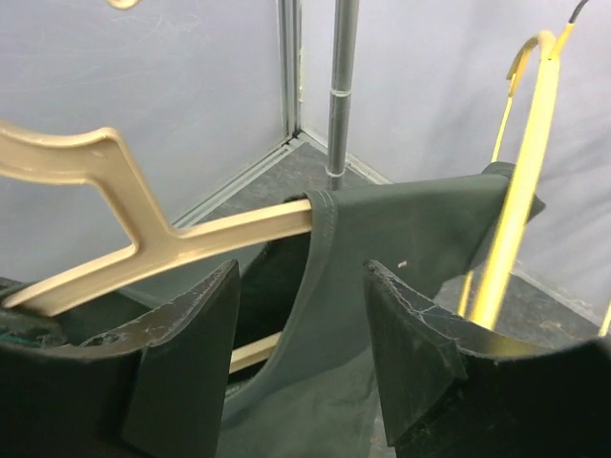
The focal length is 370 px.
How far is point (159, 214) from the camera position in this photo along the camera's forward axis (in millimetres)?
144

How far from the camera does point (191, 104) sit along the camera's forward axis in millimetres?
669

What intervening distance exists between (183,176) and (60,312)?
0.628m

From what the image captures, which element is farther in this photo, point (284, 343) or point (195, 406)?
point (284, 343)

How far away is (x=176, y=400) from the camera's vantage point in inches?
3.01

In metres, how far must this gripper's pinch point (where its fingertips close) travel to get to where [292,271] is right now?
0.043

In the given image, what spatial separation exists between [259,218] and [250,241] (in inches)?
0.50

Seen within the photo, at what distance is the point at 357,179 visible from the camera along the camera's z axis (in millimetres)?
810

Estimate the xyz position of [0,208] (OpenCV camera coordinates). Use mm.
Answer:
(-433, -31, 523)

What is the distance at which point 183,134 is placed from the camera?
0.693 metres

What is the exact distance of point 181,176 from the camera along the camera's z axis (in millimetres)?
746

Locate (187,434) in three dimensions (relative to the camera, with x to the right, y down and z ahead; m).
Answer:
(-0.027, 0.047, 0.085)

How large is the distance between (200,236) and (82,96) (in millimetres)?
494

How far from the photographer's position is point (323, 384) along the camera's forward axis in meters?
0.560

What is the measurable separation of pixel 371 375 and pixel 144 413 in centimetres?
55.0

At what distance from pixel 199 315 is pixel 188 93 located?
64.2 centimetres

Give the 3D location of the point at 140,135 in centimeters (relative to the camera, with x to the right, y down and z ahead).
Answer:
(-27.8, -15.9, 62.6)

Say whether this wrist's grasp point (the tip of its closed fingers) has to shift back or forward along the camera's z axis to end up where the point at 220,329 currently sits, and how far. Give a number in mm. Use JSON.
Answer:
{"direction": "back", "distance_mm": 34}

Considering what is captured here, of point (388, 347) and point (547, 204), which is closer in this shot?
point (388, 347)

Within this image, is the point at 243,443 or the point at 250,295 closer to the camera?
the point at 250,295

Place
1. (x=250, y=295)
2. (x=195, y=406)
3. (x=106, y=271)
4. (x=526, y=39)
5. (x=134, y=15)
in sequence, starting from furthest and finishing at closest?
(x=134, y=15) → (x=526, y=39) → (x=250, y=295) → (x=106, y=271) → (x=195, y=406)

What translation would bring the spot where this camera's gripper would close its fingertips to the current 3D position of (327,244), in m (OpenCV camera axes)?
(0.012, -0.010, 0.025)

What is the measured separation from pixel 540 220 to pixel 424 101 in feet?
0.877

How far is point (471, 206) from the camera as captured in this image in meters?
0.200

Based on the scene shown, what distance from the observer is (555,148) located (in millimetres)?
506

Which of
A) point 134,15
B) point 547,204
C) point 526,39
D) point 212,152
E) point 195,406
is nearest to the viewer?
point 195,406

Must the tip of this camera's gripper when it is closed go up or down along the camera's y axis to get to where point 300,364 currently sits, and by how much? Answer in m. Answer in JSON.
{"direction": "down", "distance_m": 0.065}
